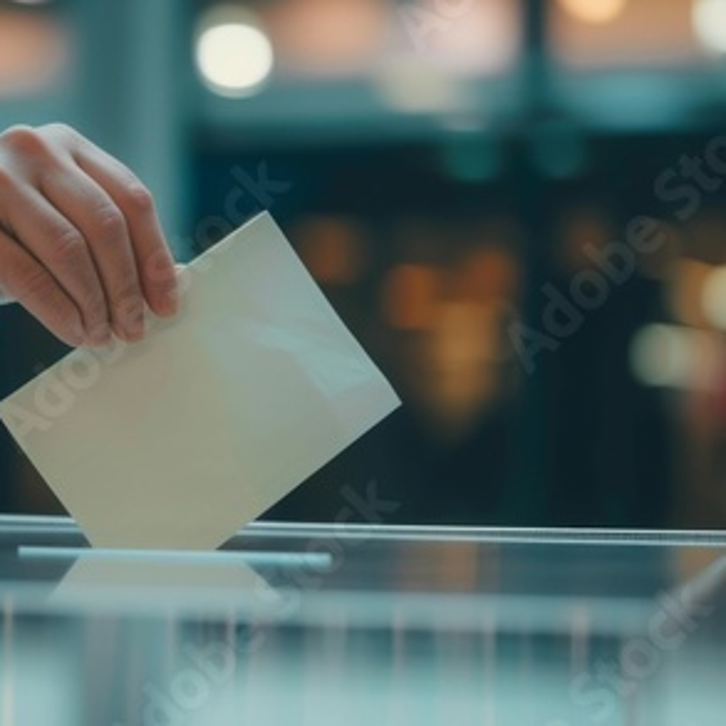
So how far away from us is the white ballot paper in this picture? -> 99.8 cm
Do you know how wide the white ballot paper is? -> 9.0 cm
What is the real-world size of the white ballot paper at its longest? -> 14.0 cm
